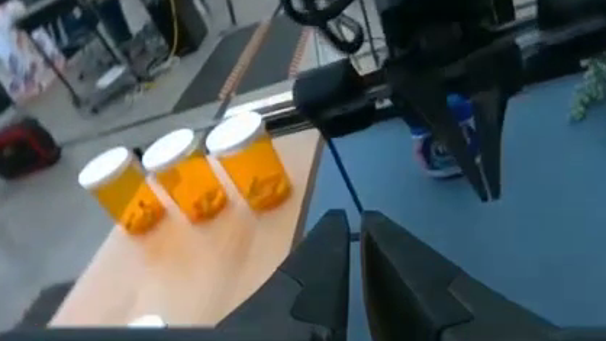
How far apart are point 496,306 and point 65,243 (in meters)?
2.811

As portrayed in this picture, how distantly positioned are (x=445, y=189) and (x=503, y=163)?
0.070 meters

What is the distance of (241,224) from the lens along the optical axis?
1.204ft

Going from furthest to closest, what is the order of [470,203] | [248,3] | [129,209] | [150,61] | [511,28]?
[248,3]
[150,61]
[470,203]
[129,209]
[511,28]

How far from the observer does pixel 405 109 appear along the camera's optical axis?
280 millimetres

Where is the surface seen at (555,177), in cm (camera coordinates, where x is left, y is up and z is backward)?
(-25.5, -0.7, -46.7)

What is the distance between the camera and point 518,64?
0.825 ft

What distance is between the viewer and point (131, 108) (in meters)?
3.754

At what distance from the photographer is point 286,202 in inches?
14.32

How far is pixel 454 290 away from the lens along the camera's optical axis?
0.067 metres

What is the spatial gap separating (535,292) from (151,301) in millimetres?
302

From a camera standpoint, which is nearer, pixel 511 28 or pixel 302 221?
pixel 511 28

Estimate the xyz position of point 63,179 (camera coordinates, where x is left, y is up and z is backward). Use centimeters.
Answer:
(163.7, -5.8, -322.7)

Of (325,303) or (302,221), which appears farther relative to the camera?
(302,221)

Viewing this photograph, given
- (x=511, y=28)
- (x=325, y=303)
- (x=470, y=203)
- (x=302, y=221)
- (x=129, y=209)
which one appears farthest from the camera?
(x=470, y=203)

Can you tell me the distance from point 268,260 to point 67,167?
3453 mm

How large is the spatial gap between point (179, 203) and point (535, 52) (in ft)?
0.924

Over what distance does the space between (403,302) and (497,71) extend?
0.209m

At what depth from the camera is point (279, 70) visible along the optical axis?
3.049m

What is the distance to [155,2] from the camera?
3.963 m

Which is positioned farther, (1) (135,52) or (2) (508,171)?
(1) (135,52)

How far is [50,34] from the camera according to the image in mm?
3885

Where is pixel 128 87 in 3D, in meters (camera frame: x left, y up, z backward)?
(1.533, 0.727, -4.112)
